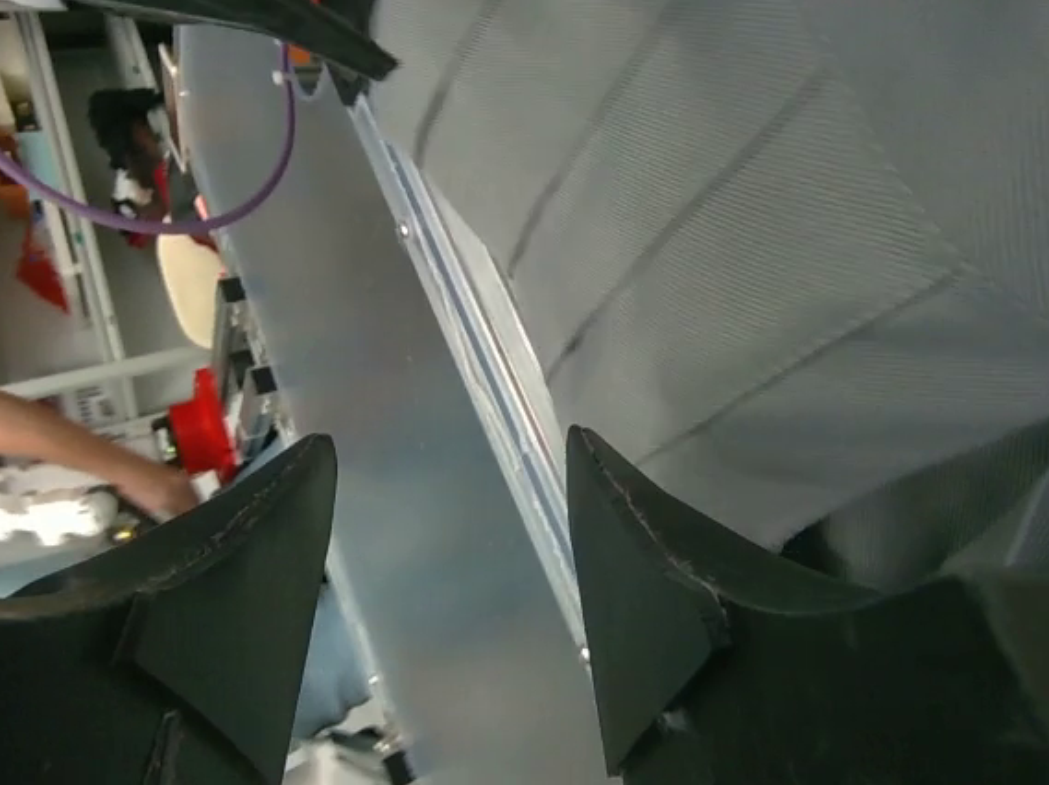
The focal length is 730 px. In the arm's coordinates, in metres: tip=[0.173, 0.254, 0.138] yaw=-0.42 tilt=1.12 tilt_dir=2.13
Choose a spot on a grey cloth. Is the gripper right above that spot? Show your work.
Grey cloth: at (743, 142)
Spot straight below the gripper: (817, 343)
Error right in the image ≈ 0.003 m
Error up in the image ≈ 0.056 m
Image right, in the arm's axes = (cos(yaw), sin(yaw)) = (cos(-0.42), sin(-0.42)) = (0.913, -0.408)
Image up, in the arm's axes = (-sin(yaw), cos(yaw)) = (0.408, 0.913)
Move = error right * image right + error up * image up = 0.003 * (0.913, -0.408) + 0.056 * (0.408, 0.913) = (0.026, 0.050) m
New position = tip + move = (0.173, 0.254) + (0.026, 0.050) = (0.199, 0.304) m
Distance to move = sqrt(0.026^2 + 0.050^2) = 0.056 m
Lined up (within 0.02 m)? 0.056 >= 0.02, so no
